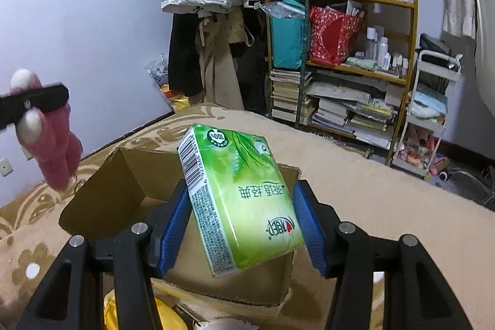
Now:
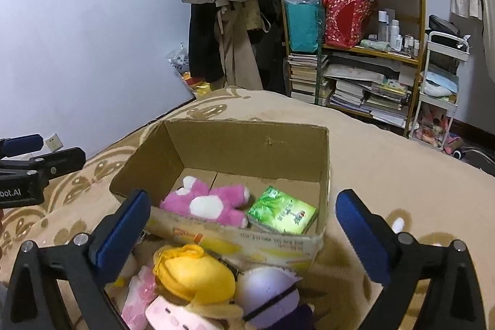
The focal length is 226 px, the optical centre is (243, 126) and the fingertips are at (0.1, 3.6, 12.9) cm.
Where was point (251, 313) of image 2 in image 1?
out of view
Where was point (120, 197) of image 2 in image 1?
[67, 232]
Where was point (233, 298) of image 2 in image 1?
out of view
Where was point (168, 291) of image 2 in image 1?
out of view
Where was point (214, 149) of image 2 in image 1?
[174, 182]
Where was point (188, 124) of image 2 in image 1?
[147, 153]
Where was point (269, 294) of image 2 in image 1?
out of view
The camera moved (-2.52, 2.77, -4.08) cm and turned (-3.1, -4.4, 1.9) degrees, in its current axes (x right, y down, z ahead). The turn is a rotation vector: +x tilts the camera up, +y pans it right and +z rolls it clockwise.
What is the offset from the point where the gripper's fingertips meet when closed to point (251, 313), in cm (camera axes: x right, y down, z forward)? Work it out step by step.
In image 1: out of view, so can't triangulate
Depth ≈ 16.5 cm
Right of the camera ≈ 0.8 cm
Down from the camera ≈ 18.3 cm
Offset = (right, down, depth) − fingertips = (0.8, 18.3, 16.5) − (0.1, 3.6, 12.9) = (0.7, 14.7, 3.6) cm
Between the fingers? no
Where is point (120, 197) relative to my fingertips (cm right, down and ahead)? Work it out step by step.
In image 1: (67, 232)
Lens distortion: too large to triangulate
Depth ≈ 22.9 cm
Right of the camera ≈ -14.6 cm
Down from the camera ≈ 8.3 cm
Offset = (right, down, depth) − fingertips = (-14.6, 8.3, 22.9) − (0.1, 3.6, 12.9) = (-14.7, 4.7, 10.0) cm
Between the fingers? no
